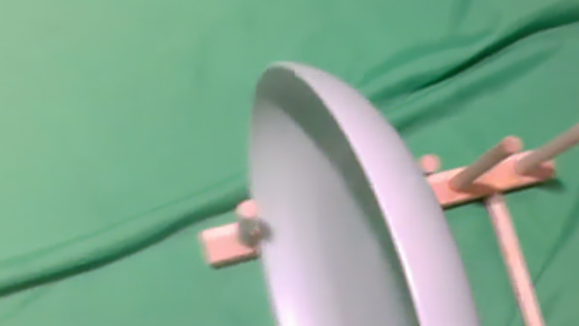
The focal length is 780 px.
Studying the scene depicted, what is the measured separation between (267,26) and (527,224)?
0.196m

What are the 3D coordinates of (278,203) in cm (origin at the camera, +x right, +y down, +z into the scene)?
(-0.5, 1.8, 34.9)

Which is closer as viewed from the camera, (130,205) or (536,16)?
(130,205)

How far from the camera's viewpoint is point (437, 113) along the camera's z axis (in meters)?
0.473

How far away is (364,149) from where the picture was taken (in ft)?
0.574

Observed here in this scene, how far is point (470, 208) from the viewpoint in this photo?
460 mm

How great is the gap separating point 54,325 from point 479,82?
279 mm

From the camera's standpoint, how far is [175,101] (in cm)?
45.8

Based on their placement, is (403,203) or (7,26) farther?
(7,26)

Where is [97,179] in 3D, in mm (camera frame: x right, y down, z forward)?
(-103, 9, 443)

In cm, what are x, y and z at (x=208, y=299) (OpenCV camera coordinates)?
(-4.4, 7.4, 43.3)

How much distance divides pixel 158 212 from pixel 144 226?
1.1 cm

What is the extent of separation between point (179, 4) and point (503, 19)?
197mm

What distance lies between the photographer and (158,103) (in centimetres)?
45.7

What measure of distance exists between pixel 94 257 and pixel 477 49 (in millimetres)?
253

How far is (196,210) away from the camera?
43.9 centimetres

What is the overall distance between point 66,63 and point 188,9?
0.074 m

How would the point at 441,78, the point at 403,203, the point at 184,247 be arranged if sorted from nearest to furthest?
1. the point at 403,203
2. the point at 184,247
3. the point at 441,78

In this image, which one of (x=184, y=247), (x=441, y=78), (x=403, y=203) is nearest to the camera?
(x=403, y=203)

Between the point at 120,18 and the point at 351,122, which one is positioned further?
the point at 120,18

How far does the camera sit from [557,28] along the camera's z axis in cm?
49.4

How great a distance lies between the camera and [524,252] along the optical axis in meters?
0.456

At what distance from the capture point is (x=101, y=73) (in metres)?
0.457
